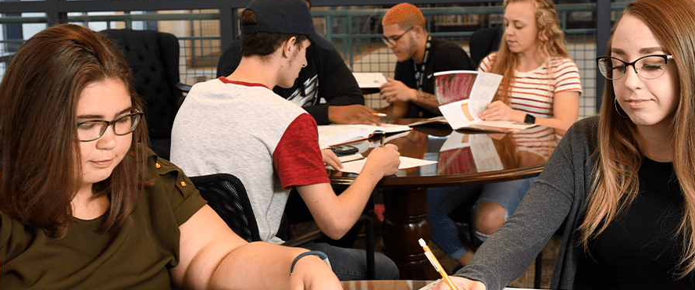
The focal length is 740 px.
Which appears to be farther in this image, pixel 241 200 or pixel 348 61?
pixel 348 61

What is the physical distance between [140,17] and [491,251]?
3770 mm

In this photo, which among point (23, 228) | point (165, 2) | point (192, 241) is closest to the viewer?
point (23, 228)

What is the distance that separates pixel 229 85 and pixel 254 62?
0.18m

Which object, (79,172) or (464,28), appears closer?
(79,172)

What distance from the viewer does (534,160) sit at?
2250mm

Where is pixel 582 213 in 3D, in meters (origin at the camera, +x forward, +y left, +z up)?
(1.50, -0.47, -0.14)

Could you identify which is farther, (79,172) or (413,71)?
(413,71)

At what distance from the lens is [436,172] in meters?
2.12

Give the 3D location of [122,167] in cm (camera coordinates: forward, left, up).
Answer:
(132, 40, -4)

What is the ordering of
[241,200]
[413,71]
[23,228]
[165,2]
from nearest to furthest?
[23,228], [241,200], [413,71], [165,2]

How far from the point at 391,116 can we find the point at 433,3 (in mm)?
1128

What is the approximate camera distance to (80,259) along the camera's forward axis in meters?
1.24

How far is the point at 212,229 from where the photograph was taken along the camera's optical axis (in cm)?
143

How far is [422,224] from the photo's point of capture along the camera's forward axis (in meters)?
2.54

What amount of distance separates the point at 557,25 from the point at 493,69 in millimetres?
336

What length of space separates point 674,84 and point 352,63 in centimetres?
326

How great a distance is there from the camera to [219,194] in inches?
68.8

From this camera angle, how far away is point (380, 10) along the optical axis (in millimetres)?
4408

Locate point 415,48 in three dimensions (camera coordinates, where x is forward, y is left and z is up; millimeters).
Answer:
(3652, -332, 477)

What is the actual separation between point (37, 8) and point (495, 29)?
9.30ft

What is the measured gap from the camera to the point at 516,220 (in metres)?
1.45

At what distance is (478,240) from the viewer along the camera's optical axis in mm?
2775
